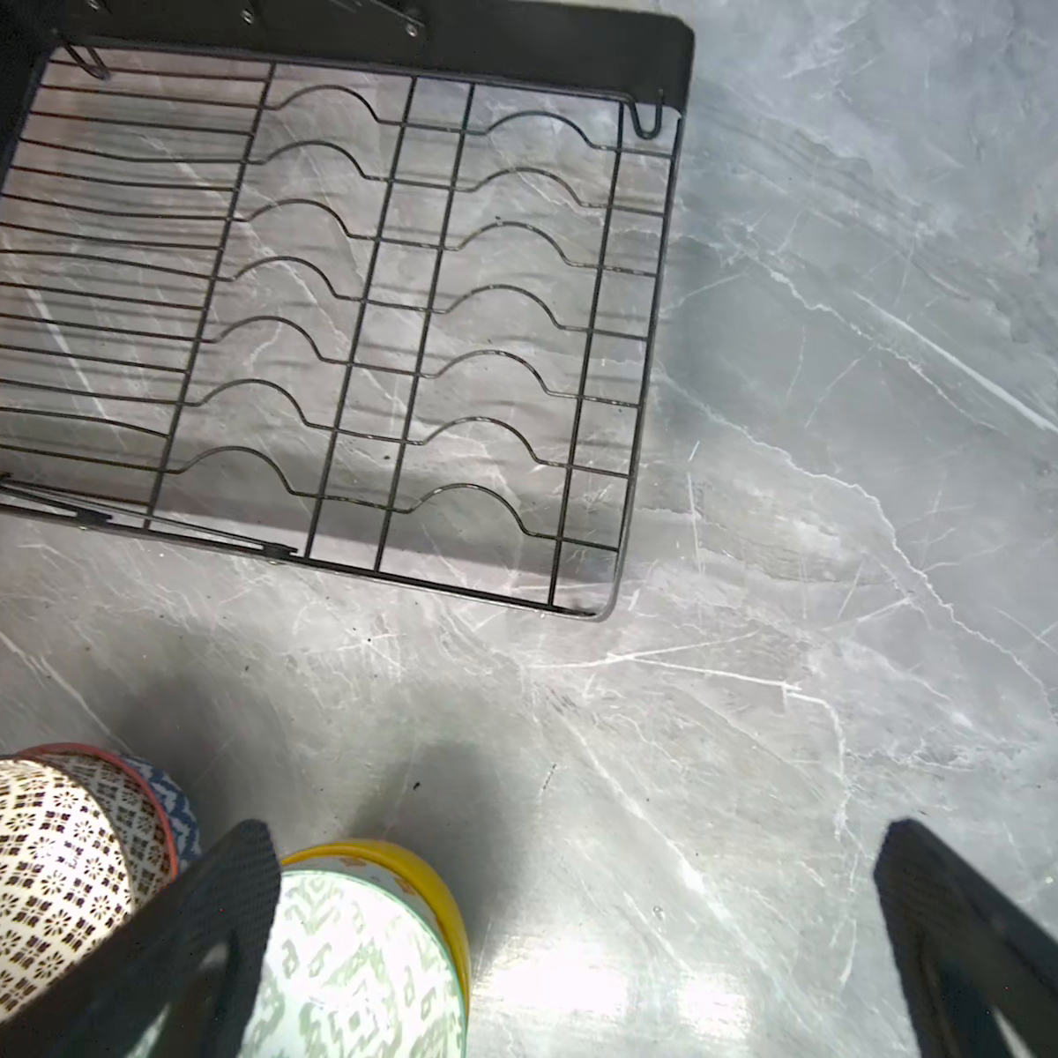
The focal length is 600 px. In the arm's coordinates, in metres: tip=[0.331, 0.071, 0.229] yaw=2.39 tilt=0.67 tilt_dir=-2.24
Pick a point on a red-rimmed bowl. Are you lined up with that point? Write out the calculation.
Red-rimmed bowl: pixel (144, 800)
Spot straight below the gripper: (608, 708)
Offset right in the picture ≈ -0.198 m
Offset up in the picture ≈ -0.030 m
Picture right, in the arm's axes = (cos(yaw), sin(yaw)) = (cos(2.39), sin(2.39)) = (-0.731, 0.683)
Picture up, in the arm's axes = (-sin(yaw), cos(yaw)) = (-0.683, -0.731)
Move = offset right × picture right + offset up × picture up = -0.198 × (-0.731, 0.683) + (-0.030) × (-0.683, -0.731) = (0.165, -0.113) m
Goal = tip + move = (0.331, 0.071) + (0.165, -0.113) = (0.496, -0.042) m
Length of the move = √(0.165² + (-0.113)²) = 0.200 m
Lined up (within 0.02 m)? 0.200 ≥ 0.02, so no
